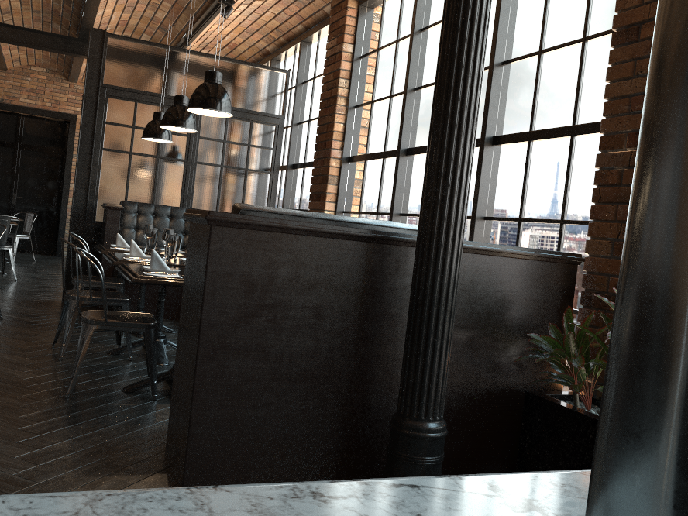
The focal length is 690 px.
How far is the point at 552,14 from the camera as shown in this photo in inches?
170

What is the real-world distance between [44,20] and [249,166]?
415cm

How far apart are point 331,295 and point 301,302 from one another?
14 centimetres

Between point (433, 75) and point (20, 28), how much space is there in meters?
6.82

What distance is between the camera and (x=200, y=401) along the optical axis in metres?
2.83

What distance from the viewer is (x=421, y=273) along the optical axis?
9.50 feet

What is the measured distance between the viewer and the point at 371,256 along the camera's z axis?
3.09 m

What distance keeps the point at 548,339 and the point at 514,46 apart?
2.37 meters

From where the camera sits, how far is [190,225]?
3149 millimetres

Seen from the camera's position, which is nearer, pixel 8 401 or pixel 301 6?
pixel 8 401

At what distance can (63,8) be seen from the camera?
8925 mm

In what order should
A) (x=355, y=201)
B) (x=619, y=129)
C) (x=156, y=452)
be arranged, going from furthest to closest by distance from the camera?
(x=355, y=201), (x=619, y=129), (x=156, y=452)

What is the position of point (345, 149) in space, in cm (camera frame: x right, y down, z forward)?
(2, -111, 697)

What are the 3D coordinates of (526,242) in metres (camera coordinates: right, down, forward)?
(1.15, -0.10, 4.35)

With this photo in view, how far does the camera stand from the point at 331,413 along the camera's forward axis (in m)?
3.07

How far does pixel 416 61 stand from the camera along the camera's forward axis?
230 inches

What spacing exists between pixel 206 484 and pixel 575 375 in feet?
5.63

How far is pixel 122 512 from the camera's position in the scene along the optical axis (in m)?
0.52

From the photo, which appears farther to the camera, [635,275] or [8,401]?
[8,401]

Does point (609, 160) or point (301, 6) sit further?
point (301, 6)

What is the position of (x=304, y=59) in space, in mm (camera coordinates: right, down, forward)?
(-496, -2468, 8494)

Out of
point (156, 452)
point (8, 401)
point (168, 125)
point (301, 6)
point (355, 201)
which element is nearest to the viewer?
point (156, 452)

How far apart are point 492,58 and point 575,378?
2.46m
